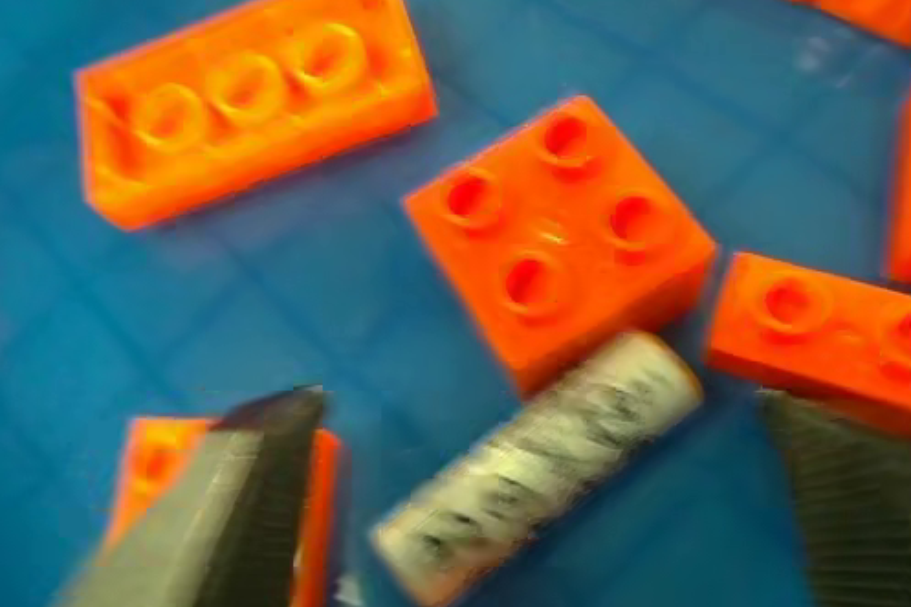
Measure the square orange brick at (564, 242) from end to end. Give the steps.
Physical size ≈ 3.3 cm
Opposite edges: (466, 303), (662, 183)
Apparent size = √((662 − 466)² + (303 − 183)²) = 230 px
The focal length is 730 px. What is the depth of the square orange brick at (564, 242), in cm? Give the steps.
Depth = focal length × physical size / apparent size = 730 × 3.3 / 230 = 10.5 cm
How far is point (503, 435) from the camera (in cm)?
10.3
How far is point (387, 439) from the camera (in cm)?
11.8
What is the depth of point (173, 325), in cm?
13.3
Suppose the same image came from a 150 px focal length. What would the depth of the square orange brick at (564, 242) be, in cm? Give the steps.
Depth = focal length × physical size / apparent size = 150 × 3.3 / 230 = 2.2 cm
